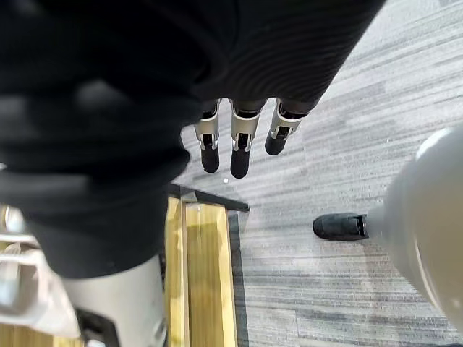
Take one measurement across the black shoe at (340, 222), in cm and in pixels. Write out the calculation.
Actual size ≈ 6.2 cm
Edges: (340, 213), (340, 240)
Size in the image = 240 − 213 = 27 px
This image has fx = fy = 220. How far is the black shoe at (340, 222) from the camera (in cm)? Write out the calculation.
Distance = focal length × actual size ÷ size in the image = 220 × 6.2 ÷ 27 = 50.5 cm
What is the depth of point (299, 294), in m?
0.55
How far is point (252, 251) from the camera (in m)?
0.63
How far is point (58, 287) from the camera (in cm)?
24.9
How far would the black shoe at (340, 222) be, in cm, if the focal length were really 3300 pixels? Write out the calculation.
Distance = focal length × actual size ÷ size in the image = 3300 × 6.2 ÷ 27 = 757.8 cm
